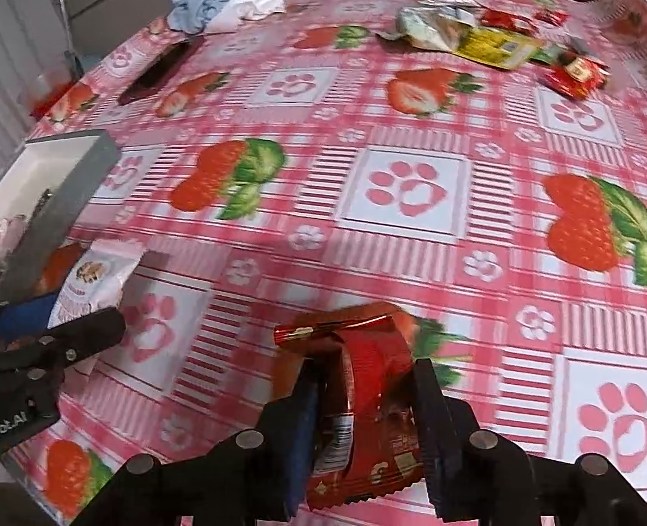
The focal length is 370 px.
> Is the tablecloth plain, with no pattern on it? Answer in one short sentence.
No, the tablecloth is printed with strawberries, paw prints and stripes.
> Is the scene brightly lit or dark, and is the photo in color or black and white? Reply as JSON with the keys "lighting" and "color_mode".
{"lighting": "bright", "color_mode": "color"}
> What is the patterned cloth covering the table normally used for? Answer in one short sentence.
It is used to cover and protect a table.
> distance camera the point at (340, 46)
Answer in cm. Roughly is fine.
The camera is 35 centimetres from the point at (340, 46).
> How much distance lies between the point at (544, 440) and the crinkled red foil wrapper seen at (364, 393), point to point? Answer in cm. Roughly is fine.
It comes to 9 centimetres.
